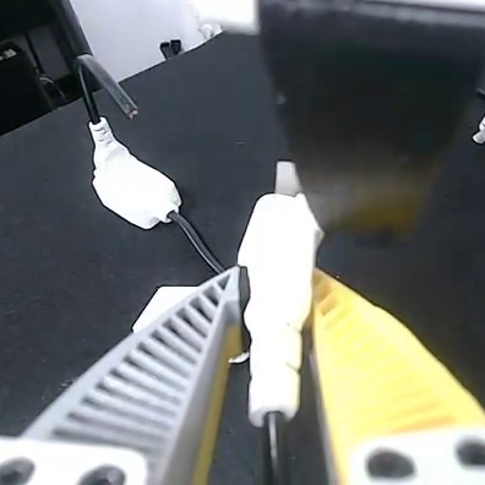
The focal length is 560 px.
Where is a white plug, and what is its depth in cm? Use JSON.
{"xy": [132, 190], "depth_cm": 31.7}
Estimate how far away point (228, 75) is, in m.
0.44
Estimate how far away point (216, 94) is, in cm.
41.9
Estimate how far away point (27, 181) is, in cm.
37.5
